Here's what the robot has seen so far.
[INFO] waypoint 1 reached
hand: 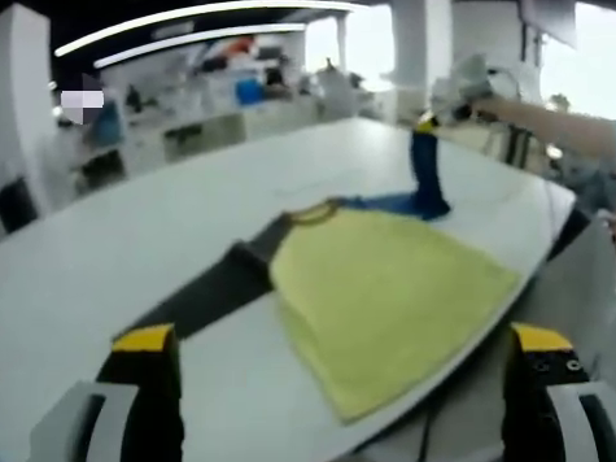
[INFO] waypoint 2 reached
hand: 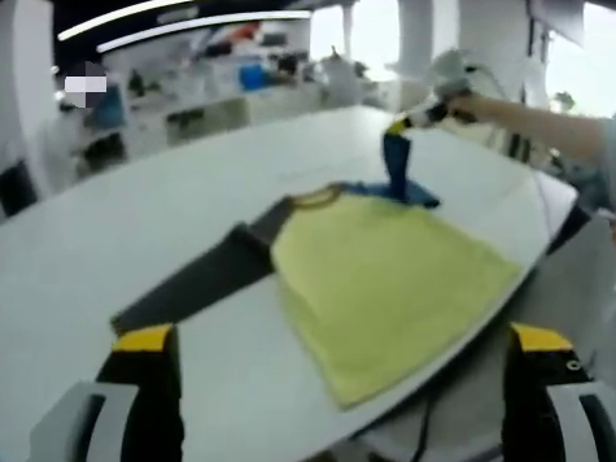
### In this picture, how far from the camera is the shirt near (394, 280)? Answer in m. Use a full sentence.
The camera's distance to the shirt near (394, 280) comes out to 0.403 metres.

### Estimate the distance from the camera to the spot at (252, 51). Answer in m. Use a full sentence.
Relative to the camera, the spot at (252, 51) sits at a depth of 4.757 metres.

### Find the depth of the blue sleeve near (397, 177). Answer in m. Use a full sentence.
The camera's distance to the blue sleeve near (397, 177) comes out to 0.526 metres.

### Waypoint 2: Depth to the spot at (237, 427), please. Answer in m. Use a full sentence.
The spot at (237, 427) is at a depth of 0.245 metres.

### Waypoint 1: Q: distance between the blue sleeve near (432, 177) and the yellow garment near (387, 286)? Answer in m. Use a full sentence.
A string stretched from the blue sleeve near (432, 177) to the yellow garment near (387, 286) would measure 0.265 metres.

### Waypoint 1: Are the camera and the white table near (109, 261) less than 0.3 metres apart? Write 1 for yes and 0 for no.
0

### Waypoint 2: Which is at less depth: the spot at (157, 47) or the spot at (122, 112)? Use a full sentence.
Between the spot at (122, 112) and the spot at (157, 47), the nearer to the camera turns out to be the spot at (122, 112).

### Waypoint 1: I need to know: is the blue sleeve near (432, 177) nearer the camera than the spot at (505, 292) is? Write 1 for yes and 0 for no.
0

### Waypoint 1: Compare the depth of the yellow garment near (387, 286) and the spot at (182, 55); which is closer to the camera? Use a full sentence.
Looking at the yellow garment near (387, 286) and the spot at (182, 55), the camera sits closer to the yellow garment near (387, 286).

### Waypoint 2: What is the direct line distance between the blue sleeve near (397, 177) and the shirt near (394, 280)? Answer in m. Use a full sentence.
Measured in 3D, the distance from the blue sleeve near (397, 177) to the shirt near (394, 280) is 0.227 metres.

